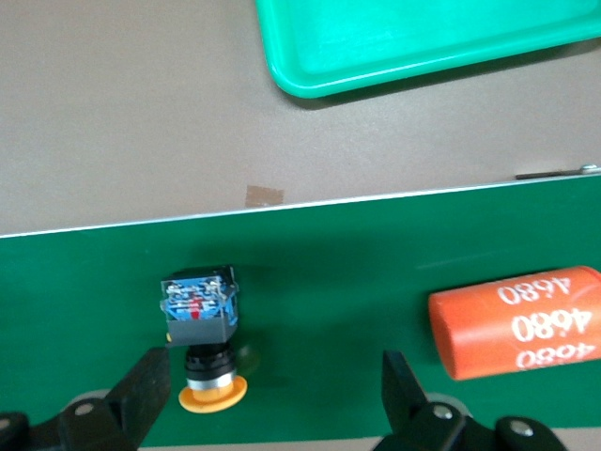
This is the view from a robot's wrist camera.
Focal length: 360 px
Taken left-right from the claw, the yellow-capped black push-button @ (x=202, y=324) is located 0.040 m to the left.
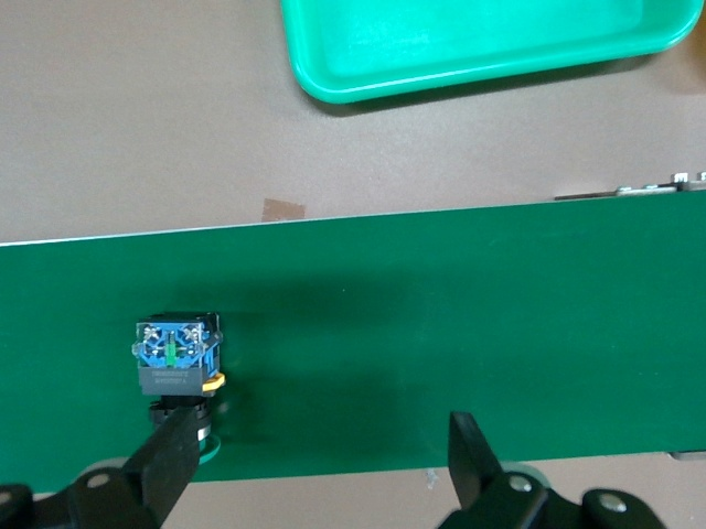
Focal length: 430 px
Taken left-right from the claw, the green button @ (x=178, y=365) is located 0.077 m to the left.
